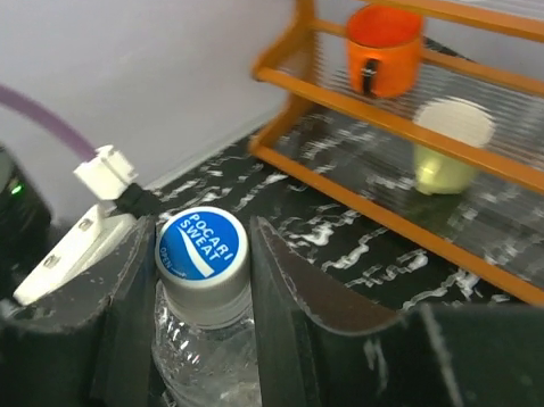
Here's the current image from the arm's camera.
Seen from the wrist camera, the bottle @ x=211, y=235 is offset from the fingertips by 0.2 cm to the right.
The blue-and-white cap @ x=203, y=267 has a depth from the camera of 12.7 cm.
